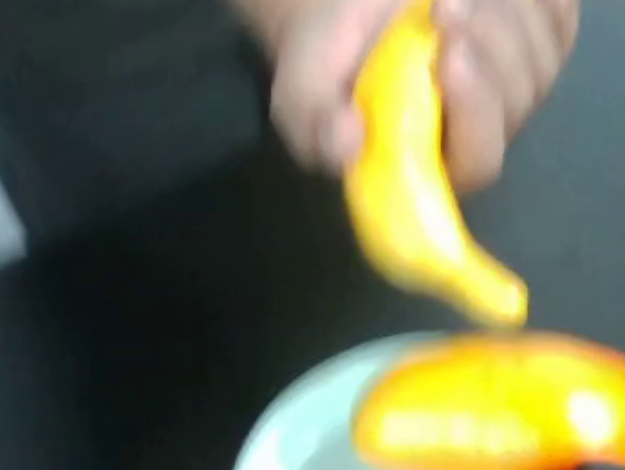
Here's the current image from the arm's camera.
Is the banana at <416, 208> more than 70 cm from where the picture was taken?
Answer: No.
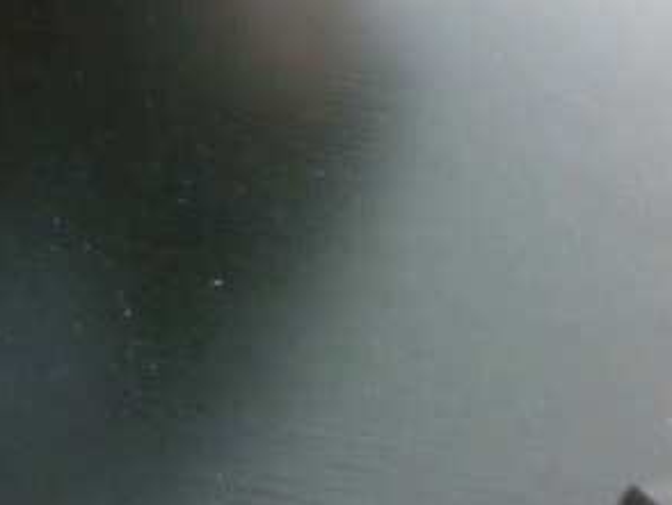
Is the bare black table at <172, 332> more than 68 cm from where the picture was taken?
Answer: No.
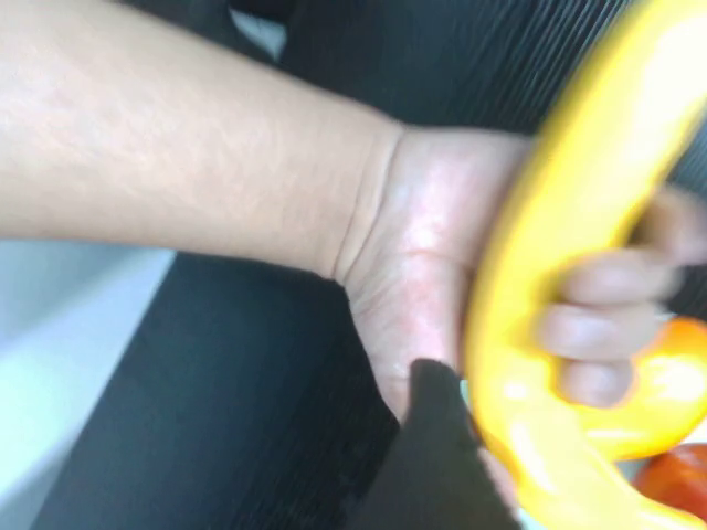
Is point <294, 448> more than 19 cm from where the picture was taken?
Answer: Yes.
